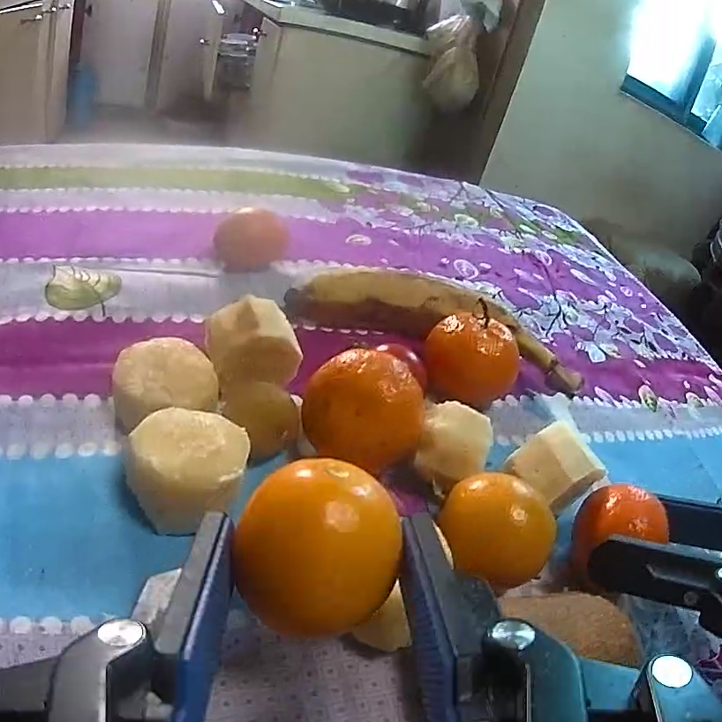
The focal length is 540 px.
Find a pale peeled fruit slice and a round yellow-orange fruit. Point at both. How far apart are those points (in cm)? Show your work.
Pale peeled fruit slice: pixel (186, 459), depth ≈ 15.0 cm
Round yellow-orange fruit: pixel (319, 527), depth ≈ 9.9 cm
Gap in the image plane ≈ 3.7 cm
Depth gap = 15.0 - 9.9 = 5.1 cm
Straight-line distance = √(gap in the image plane² + depth gap²) = √(3.7² + 5.1²) = 6.3 cm
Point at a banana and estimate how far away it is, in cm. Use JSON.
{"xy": [407, 304], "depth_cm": 25.1}
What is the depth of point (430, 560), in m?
0.10
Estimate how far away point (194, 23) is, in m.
2.17
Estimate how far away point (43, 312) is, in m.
0.22
